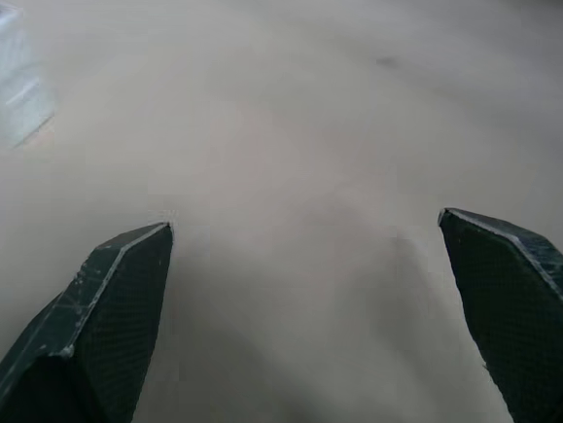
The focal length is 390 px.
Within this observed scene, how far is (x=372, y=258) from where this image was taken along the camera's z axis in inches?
4.33

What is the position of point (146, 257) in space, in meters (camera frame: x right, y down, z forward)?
(-0.028, 0.010, 0.080)

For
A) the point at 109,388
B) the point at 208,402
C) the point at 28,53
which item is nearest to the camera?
the point at 109,388

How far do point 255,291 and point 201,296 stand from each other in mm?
14

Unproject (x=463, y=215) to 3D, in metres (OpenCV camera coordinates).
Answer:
(0.043, 0.001, 0.091)

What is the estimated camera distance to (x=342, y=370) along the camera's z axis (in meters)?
0.092

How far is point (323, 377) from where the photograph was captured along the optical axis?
91mm

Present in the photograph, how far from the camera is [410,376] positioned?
9.1 cm

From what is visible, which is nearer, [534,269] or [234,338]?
[534,269]

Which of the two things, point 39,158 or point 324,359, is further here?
point 39,158

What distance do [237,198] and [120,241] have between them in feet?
0.157

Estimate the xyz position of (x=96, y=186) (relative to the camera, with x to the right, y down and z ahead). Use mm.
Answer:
(-59, -8, 120)

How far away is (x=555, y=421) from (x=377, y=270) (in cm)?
5.2

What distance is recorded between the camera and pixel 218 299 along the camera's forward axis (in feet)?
0.323

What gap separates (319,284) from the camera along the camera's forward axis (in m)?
0.105

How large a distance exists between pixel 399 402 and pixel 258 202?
2.58 inches

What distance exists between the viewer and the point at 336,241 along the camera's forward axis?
113 mm

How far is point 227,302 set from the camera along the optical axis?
9.8 cm

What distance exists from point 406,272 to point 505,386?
0.038 metres

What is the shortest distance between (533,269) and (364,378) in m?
0.045

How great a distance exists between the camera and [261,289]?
102 mm

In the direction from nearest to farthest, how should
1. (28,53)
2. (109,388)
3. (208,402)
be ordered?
1. (109,388)
2. (208,402)
3. (28,53)
